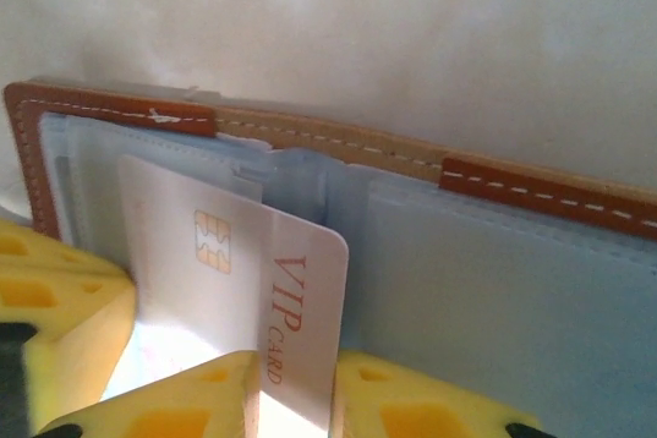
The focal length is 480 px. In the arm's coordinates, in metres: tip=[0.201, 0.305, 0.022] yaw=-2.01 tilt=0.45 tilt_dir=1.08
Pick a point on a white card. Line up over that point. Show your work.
White card: at (235, 274)
Spot straight below the gripper: (294, 373)
Gap right in the image ≈ -0.012 m
Gap up in the image ≈ 0.020 m
Image right, in the arm's axes = (cos(yaw), sin(yaw)) = (cos(-2.01), sin(-2.01)) = (-0.425, -0.905)
Image up, in the arm's axes = (-sin(yaw), cos(yaw)) = (0.905, -0.425)
Move = gap right * image right + gap up * image up = -0.012 * (-0.425, -0.905) + 0.020 * (0.905, -0.425) = (0.023, 0.002) m
New position = tip + move = (0.201, 0.305) + (0.023, 0.002) = (0.224, 0.307) m
Length of the move = sqrt(0.023^2 + 0.002^2) = 0.023 m
Lined up already (within 0.02 m)? 0.023 >= 0.02, so no
